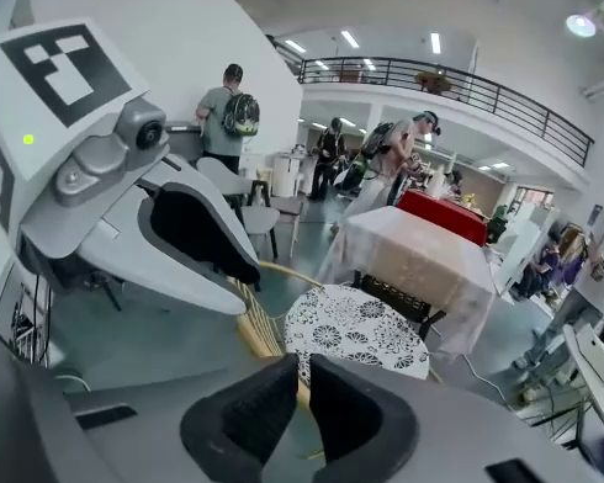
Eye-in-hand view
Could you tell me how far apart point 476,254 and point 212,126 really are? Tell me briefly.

Roughly 2.20 m.

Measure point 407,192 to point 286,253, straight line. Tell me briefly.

About 1.19 m apart.

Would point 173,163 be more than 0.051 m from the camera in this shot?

yes

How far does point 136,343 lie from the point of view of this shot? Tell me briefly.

The depth is 0.67 m.

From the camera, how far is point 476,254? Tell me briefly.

Depth: 0.69 m.

